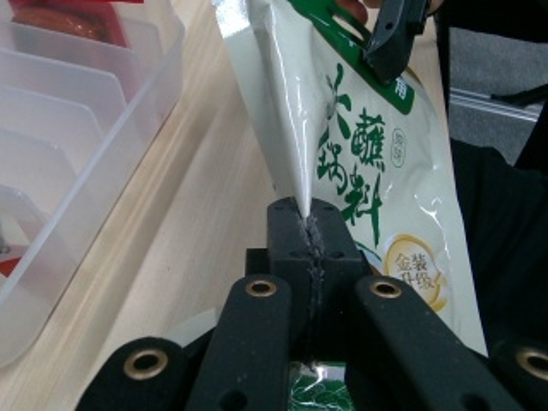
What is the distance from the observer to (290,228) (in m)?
0.090

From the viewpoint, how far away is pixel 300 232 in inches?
3.46

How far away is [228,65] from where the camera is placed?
0.983ft

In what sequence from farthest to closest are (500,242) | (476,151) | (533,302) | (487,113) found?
(487,113), (476,151), (500,242), (533,302)

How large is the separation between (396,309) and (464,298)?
160 mm

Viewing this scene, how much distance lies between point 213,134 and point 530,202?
279 mm

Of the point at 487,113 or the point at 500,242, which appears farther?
the point at 487,113

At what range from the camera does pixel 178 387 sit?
5.3 centimetres

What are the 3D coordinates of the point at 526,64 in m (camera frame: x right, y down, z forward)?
(1.099, -0.616, 1.626)

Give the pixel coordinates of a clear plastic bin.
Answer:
(76, 110)

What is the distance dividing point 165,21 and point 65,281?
17.2 centimetres

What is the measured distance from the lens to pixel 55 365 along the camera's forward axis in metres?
0.163

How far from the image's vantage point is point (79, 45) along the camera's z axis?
20.8 centimetres

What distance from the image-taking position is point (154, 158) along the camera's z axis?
237mm

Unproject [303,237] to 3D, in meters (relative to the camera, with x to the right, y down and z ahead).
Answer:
(0.007, 0.007, 0.086)

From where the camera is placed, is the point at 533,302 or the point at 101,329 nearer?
the point at 101,329

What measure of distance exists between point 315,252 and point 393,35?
0.086 m

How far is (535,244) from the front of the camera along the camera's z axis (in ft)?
0.989
